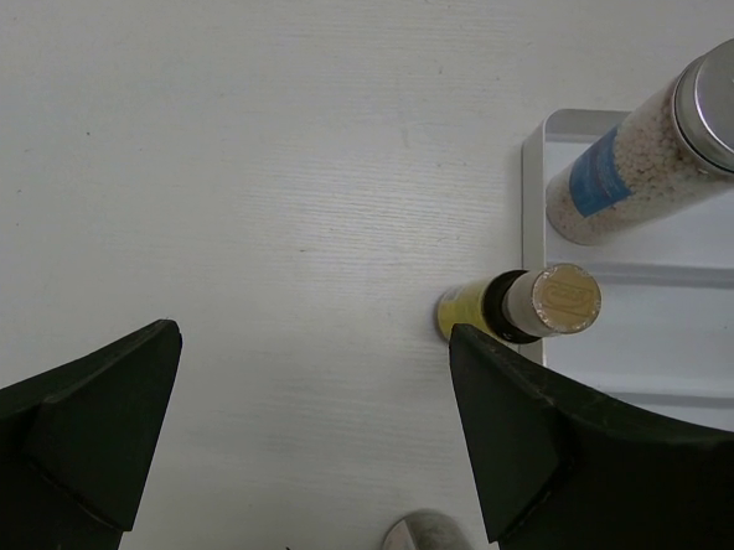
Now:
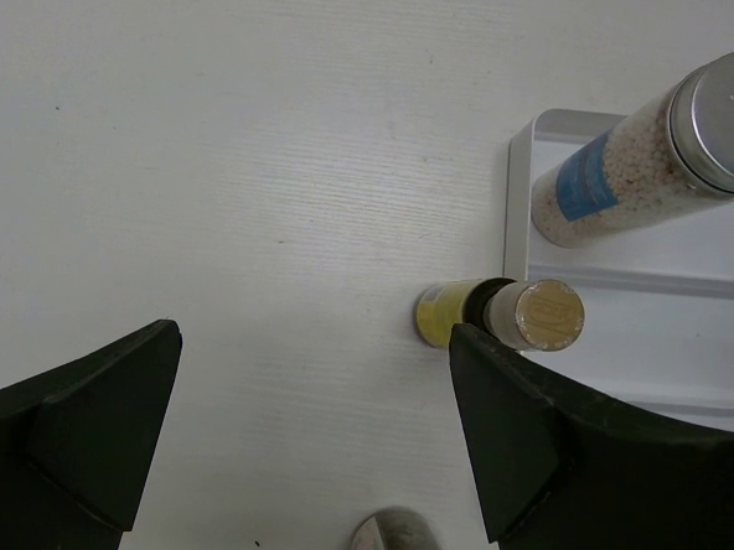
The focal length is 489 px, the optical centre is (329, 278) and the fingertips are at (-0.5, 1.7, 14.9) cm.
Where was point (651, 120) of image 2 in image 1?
[657, 110]
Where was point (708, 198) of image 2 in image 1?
[720, 182]
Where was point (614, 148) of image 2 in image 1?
[623, 140]
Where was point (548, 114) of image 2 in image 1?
[558, 115]
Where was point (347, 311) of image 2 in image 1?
[369, 316]
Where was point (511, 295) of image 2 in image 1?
[527, 282]
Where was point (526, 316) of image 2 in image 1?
[543, 300]
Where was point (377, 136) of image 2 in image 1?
[391, 145]
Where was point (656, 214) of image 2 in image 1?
[670, 203]
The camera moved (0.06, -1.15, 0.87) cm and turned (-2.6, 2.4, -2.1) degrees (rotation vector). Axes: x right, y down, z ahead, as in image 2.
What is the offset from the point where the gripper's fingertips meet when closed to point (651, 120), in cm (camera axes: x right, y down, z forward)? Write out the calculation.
Match in image 1: (657, 110)
Lens distortion: small
With the camera's turn undone = (657, 110) rotated by (2.6, -2.4, 2.1) degrees = (639, 101)
Disparity in y = 101 - 120 = -19 px
Pixels from centre = 101 - 278 = -177 px
Depth = (focal length * move down - pixels from centre * move ahead) / disparity = (489 * (-1.15) - (-177) * 0.87) / (-19) = (-562.35 - (-153.99)) / (-19) = -408.36 / (-19) = 21.5 cm
Right of the camera: about 14.4 cm
Down from the camera: about -7.1 cm
Offset = (right, down, depth) - fingertips = (14.4, -7.1, 21.5) - (-0.5, 1.7, 14.9) = (14.9, -8.8, 6.6) cm
Is that point where the fingertips would close? no
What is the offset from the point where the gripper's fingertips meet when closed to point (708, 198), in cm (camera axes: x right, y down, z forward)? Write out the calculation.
Match in image 1: (720, 182)
Lens distortion: small
With the camera's turn undone = (720, 182) rotated by (2.6, -2.4, 2.1) degrees = (694, 176)
Disparity in y = 176 - 198 = -22 px
Pixels from centre = 176 - 278 = -102 px
Depth = (focal length * move down - pixels from centre * move ahead) / disparity = (489 * (-1.15) - (-102) * 0.87) / (-22) = (-562.35 - (-88.74)) / (-22) = -473.61 / (-22) = 21.5 cm
Right of the camera: about 17.0 cm
Down from the camera: about -3.6 cm
Offset = (right, down, depth) - fingertips = (17.0, -3.6, 21.5) - (-0.5, 1.7, 14.9) = (17.5, -5.3, 6.6) cm
Is that point where the fingertips would close? no
